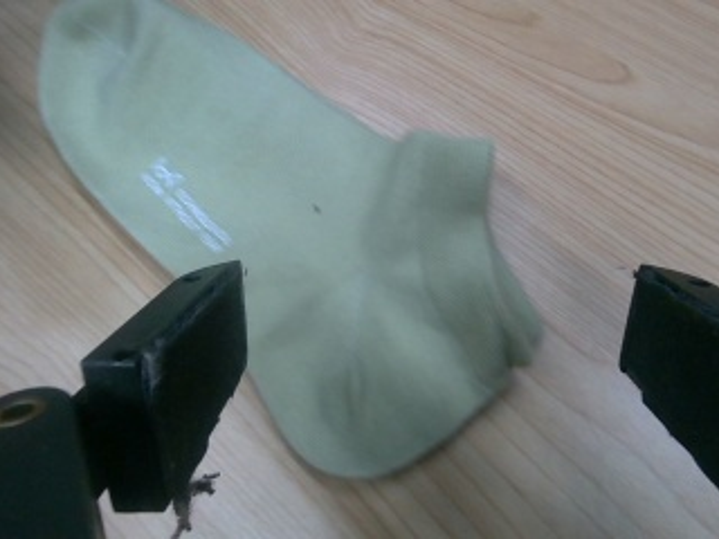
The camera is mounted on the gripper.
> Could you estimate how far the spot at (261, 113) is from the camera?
About 17.3cm.
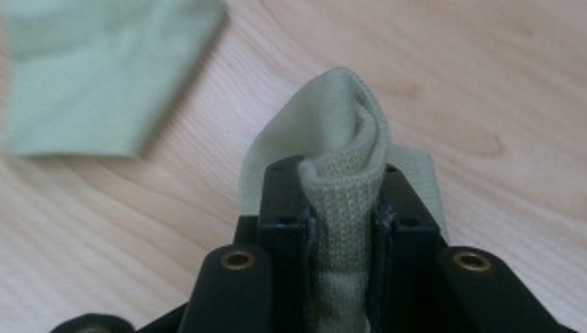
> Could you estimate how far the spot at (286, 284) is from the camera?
About 7.9cm.
